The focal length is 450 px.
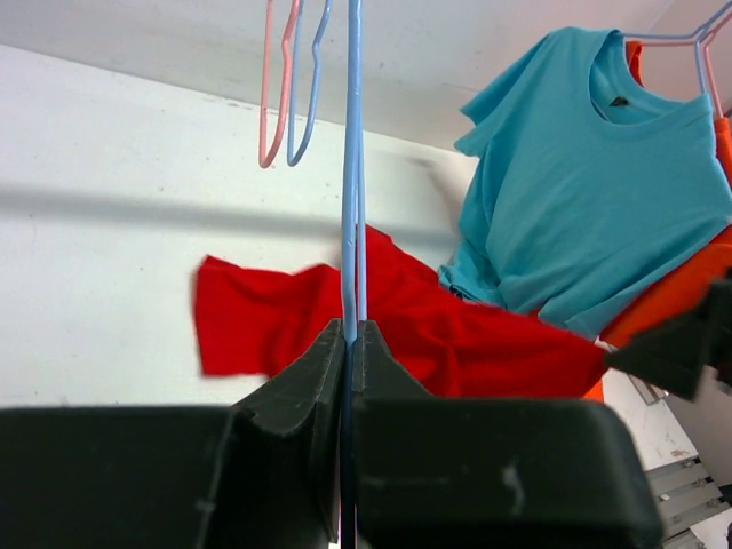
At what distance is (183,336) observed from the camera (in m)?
0.469

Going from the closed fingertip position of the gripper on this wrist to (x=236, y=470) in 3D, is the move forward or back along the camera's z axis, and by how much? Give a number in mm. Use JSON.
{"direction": "back", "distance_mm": 117}

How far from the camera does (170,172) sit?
60.0 cm

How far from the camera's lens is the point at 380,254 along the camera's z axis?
2.073 feet

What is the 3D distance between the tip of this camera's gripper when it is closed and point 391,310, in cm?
42.7

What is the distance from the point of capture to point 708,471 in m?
0.729

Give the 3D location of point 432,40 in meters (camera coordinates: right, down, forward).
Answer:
(0.111, -0.418, 0.773)

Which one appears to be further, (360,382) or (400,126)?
(400,126)

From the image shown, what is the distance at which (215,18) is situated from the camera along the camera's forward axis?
25.66 inches

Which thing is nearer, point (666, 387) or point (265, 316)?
point (666, 387)

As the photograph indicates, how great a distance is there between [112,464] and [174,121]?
0.731m

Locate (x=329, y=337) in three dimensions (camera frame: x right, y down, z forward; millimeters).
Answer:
(-11, 16, 123)

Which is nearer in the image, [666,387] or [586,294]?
[666,387]

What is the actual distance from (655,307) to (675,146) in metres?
0.177

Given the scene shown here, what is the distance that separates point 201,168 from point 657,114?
585mm

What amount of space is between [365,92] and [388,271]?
0.396 m

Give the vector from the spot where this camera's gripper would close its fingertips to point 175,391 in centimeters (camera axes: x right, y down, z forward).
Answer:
(-18.2, 9.2, 28.1)

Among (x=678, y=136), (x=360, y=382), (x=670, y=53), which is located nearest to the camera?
(x=360, y=382)

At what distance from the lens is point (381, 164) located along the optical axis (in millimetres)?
843

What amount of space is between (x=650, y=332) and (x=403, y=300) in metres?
0.285

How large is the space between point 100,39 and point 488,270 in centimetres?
67.3

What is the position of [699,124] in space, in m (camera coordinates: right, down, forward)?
(0.347, -0.164, 0.463)

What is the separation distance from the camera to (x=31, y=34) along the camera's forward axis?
60.6cm

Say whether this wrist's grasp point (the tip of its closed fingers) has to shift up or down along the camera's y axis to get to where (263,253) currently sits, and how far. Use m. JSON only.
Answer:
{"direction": "up", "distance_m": 0.052}

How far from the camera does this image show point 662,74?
778 mm

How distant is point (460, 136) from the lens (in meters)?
0.974

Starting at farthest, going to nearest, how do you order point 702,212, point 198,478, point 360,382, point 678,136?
1. point 678,136
2. point 702,212
3. point 360,382
4. point 198,478
